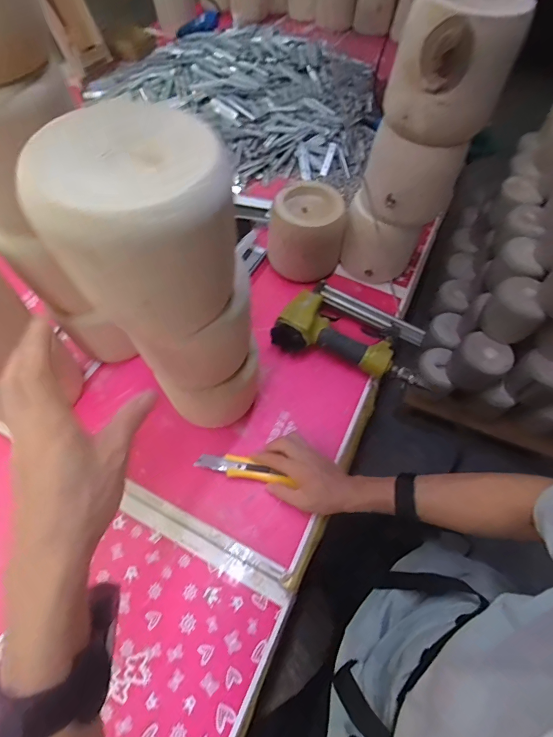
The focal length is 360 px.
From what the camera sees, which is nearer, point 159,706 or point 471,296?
point 159,706

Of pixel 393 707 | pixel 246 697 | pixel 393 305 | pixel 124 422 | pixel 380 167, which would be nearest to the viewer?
pixel 124 422

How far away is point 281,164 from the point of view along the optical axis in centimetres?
88.6

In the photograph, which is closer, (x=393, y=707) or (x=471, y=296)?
(x=393, y=707)

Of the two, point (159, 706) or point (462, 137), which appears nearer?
point (159, 706)

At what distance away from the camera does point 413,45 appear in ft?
1.386

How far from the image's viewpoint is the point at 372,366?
58.1 centimetres

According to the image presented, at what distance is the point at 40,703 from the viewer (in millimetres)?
187

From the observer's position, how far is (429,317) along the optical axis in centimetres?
137.6

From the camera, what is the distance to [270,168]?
0.888 meters

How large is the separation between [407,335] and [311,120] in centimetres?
62.9

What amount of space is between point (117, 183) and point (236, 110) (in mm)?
867

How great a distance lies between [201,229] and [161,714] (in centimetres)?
49.3

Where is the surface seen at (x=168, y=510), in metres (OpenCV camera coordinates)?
(-0.146, 0.193, 0.488)

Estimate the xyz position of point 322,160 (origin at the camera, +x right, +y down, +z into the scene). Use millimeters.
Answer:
(111, -500, 867)

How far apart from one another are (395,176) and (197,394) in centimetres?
41.6

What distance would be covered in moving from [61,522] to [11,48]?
13.35 inches

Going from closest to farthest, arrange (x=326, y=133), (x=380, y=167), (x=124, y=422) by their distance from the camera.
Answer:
1. (x=124, y=422)
2. (x=380, y=167)
3. (x=326, y=133)

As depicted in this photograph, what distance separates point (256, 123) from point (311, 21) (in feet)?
2.976

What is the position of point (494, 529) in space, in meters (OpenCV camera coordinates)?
(0.243, 0.179, 0.400)

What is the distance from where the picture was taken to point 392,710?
1.159 feet

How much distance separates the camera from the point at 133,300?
9.78 inches

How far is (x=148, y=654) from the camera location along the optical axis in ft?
1.347
